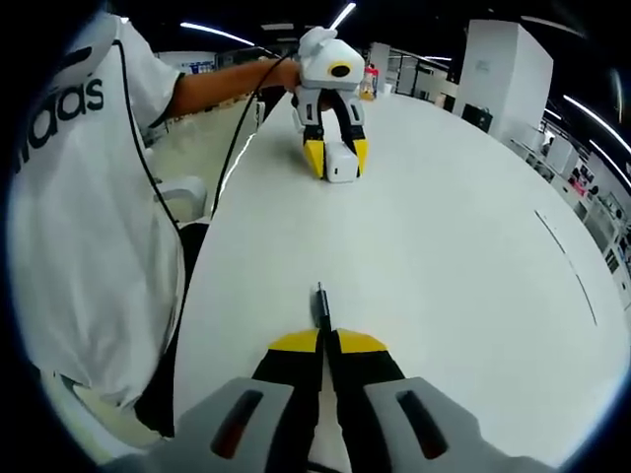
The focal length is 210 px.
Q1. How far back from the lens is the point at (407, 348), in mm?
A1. about 120 millimetres

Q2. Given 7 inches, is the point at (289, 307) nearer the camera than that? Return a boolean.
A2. true

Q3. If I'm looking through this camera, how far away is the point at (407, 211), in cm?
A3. about 22.2 centimetres

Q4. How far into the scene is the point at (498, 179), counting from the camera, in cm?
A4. about 35.1 centimetres

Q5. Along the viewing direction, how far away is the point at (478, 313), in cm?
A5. about 13.6 centimetres

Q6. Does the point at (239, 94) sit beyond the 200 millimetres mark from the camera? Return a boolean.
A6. true

